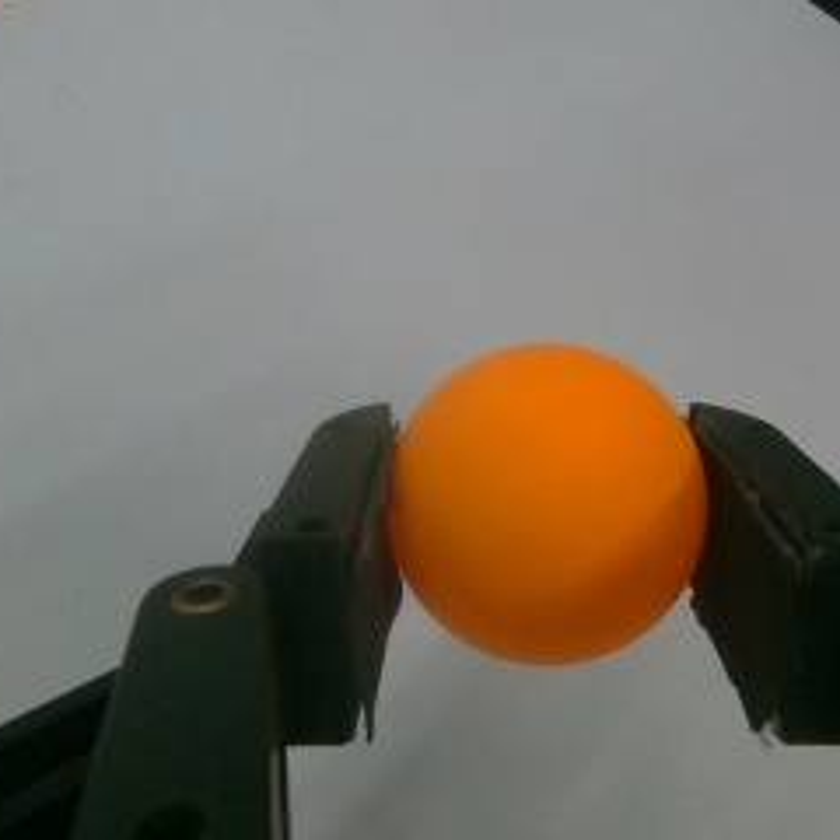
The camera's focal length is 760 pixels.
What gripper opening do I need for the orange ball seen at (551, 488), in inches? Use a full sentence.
The physical width of the orange ball seen at (551, 488) comes out to 1.4 inches.

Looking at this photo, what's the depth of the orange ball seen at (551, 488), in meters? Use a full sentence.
From the lens, the orange ball seen at (551, 488) is about 0.073 meters away.

